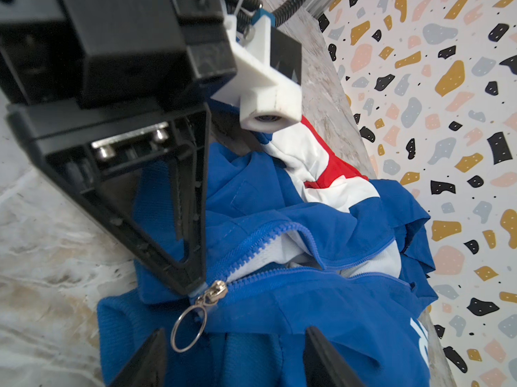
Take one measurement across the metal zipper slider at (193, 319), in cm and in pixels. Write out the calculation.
Physical size ≈ 4.7 cm
Endpoints: (173, 349), (222, 280)
Size in the image = √((222 - 173)² + (349 - 280)²) = 85 px
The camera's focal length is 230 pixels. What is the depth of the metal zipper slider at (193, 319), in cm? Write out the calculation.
Depth = focal length · physical size / size in the image = 230 · 4.7 / 85 = 12.7 cm
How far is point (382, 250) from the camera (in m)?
0.31
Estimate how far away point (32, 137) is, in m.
0.07
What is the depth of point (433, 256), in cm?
51.2
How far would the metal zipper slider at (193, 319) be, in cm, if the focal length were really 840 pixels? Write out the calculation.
Depth = focal length · physical size / size in the image = 840 · 4.7 / 85 = 46.4 cm
